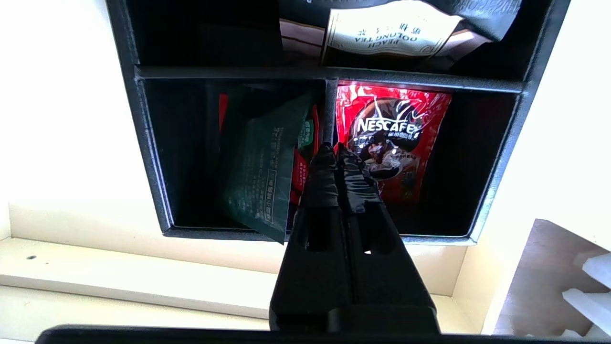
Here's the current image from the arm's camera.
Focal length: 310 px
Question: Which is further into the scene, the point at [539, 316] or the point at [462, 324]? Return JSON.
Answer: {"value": "point at [539, 316]"}

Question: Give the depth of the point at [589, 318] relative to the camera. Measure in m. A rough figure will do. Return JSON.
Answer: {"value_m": 0.67}

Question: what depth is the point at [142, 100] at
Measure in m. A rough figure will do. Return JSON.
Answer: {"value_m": 0.14}

